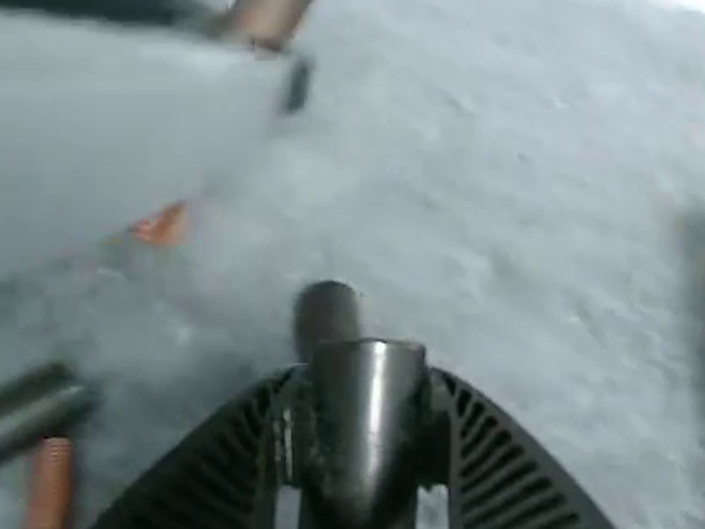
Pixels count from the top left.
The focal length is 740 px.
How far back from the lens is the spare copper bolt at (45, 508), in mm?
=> About 186mm.
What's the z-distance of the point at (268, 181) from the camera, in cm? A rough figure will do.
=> About 28cm.
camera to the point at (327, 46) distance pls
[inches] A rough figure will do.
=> About 13in.
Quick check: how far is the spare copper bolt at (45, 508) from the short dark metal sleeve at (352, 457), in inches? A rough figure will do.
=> About 4in.
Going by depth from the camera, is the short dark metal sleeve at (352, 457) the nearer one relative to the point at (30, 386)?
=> Yes.
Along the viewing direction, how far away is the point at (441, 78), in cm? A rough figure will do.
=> About 33cm.
